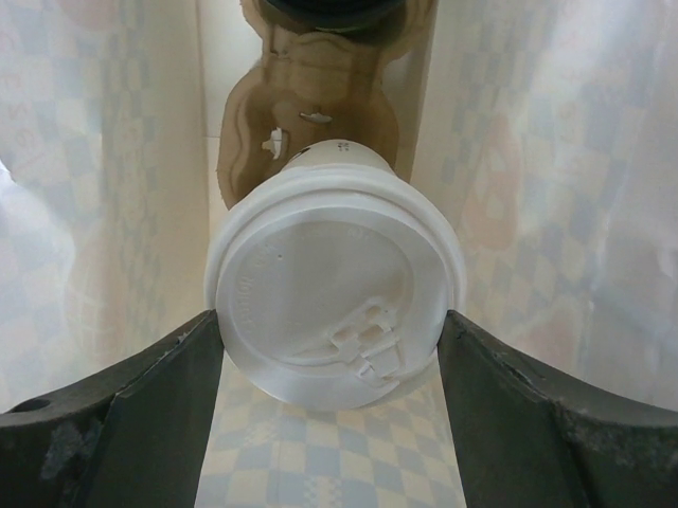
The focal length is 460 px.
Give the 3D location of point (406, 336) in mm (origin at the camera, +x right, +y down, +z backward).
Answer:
(22, 26, -147)

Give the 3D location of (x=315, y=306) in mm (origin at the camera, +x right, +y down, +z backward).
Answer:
(-8, 16, -144)

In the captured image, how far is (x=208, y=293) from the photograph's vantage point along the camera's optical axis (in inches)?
5.60

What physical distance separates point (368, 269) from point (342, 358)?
0.107 feet

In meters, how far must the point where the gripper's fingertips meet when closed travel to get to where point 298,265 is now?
0.022

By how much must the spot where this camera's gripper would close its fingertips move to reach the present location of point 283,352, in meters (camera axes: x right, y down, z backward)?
(-0.015, 0.012, 0.000)

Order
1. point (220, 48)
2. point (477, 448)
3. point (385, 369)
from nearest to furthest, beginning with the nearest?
point (477, 448) < point (385, 369) < point (220, 48)

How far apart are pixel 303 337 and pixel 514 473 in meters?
0.078

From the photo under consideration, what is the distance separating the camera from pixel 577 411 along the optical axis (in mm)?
69

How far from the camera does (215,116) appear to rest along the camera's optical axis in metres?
0.311

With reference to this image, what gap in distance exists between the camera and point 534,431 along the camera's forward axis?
0.252ft

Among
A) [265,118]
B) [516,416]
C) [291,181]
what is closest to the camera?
[516,416]

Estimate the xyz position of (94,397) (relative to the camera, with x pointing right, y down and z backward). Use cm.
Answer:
(-4.2, 2.5, -7.8)

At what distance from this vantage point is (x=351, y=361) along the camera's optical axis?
151 mm

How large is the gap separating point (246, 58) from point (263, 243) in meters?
0.210

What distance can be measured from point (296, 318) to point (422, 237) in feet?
0.153

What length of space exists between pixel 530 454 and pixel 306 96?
0.222 metres

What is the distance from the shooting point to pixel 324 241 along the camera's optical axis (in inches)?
5.31

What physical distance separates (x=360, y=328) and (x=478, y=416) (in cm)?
5.0

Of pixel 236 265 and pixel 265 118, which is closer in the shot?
pixel 236 265

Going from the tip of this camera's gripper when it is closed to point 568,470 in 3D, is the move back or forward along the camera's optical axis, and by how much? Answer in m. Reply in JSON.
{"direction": "back", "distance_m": 0.083}

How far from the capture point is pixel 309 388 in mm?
153

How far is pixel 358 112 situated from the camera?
10.21 inches

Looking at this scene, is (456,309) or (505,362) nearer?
(505,362)

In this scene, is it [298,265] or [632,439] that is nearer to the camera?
[632,439]

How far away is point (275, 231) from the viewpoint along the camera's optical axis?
13.2 centimetres

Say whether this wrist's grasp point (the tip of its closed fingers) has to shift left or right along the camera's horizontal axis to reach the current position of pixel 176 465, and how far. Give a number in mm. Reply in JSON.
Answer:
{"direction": "left", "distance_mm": 34}
